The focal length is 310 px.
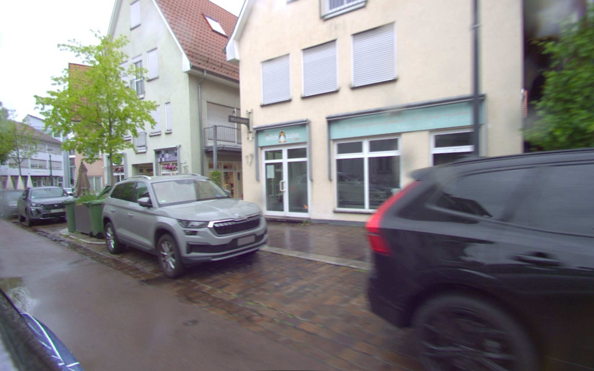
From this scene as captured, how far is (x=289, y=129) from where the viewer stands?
380 inches

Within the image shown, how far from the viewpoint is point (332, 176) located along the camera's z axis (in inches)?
352

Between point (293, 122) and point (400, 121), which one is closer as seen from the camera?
point (400, 121)

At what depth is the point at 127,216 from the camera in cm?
599

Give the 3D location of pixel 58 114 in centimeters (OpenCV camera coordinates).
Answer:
(-654, -191, 863)

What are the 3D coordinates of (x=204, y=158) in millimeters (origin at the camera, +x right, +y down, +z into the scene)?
(-4157, -1204, 14675)

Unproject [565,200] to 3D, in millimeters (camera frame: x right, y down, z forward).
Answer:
(1651, 93, 1870)

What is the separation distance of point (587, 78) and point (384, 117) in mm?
3874

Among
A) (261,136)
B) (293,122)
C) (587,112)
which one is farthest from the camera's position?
(261,136)

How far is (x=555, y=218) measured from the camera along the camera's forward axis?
1773 millimetres

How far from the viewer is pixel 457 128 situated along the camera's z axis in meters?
7.17

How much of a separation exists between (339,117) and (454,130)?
2909 mm

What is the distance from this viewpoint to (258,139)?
10407 mm

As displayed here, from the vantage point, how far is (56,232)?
1098 centimetres

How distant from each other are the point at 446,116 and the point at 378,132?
1.62 meters

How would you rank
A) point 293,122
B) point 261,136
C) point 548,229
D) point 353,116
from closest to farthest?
1. point 548,229
2. point 353,116
3. point 293,122
4. point 261,136

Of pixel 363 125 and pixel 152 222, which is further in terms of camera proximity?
pixel 363 125

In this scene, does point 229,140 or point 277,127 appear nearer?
point 277,127

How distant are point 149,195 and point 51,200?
404 inches

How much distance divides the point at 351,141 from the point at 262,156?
3245 millimetres

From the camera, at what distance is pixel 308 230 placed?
9396 mm

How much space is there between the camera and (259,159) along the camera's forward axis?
1043 cm

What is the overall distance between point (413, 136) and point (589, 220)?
614 centimetres
